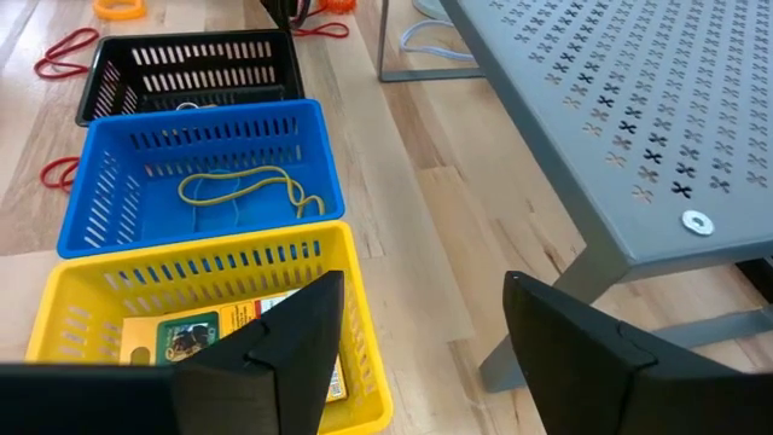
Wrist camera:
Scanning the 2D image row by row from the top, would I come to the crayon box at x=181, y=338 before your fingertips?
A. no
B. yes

A

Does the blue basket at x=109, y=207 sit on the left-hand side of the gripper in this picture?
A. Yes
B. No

A

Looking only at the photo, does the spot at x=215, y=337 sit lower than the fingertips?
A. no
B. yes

B

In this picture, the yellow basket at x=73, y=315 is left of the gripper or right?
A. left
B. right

A

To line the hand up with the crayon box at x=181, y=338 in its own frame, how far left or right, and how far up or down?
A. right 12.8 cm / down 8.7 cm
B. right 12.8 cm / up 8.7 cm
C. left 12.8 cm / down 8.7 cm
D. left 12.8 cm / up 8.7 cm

C

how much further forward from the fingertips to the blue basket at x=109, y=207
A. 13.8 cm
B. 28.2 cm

A

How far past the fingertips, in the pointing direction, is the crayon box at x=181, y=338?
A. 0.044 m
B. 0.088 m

B

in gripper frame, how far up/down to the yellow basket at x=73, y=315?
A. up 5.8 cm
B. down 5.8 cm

B

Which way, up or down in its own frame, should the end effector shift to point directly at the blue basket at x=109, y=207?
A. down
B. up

A

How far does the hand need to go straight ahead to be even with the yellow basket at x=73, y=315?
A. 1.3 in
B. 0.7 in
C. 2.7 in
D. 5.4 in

C

